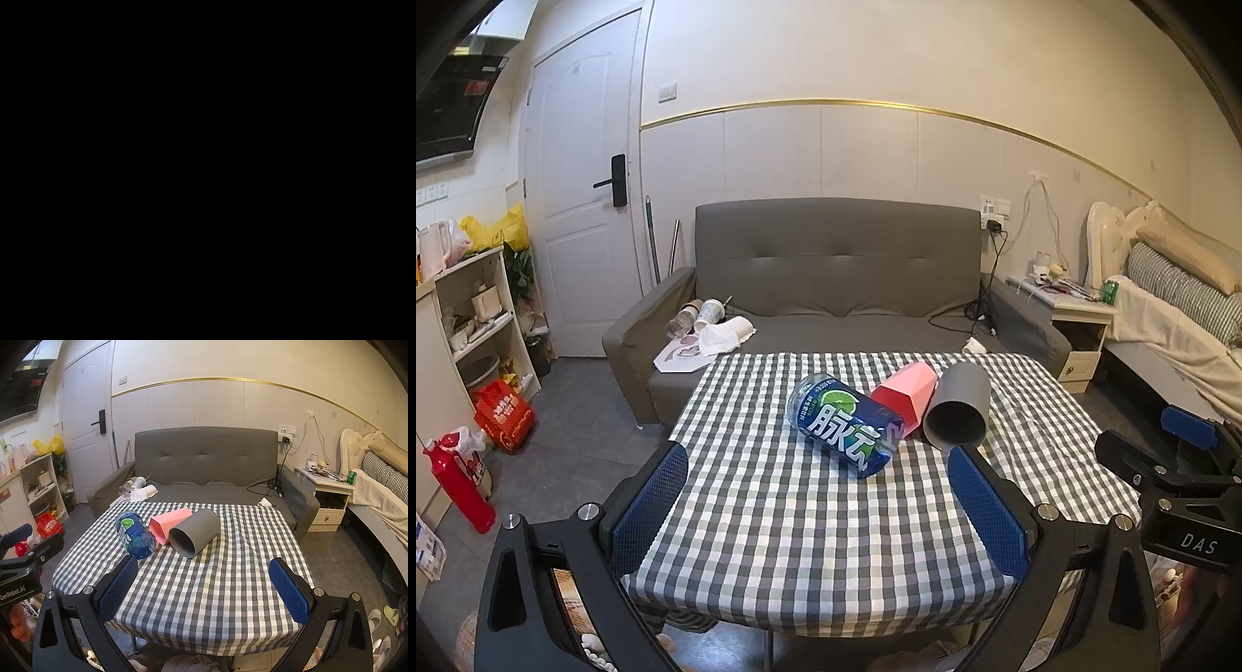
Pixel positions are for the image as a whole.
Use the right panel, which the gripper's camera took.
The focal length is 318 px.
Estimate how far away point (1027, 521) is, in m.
0.061
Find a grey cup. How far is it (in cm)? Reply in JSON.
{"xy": [958, 413], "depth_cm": 36.2}
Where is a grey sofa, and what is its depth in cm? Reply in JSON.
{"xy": [837, 290], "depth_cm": 120.4}
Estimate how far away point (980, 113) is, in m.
0.953
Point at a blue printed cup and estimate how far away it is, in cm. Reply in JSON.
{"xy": [846, 424], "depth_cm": 28.7}
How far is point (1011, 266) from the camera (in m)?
1.273
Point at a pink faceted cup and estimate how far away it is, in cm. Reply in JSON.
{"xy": [904, 393], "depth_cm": 32.2}
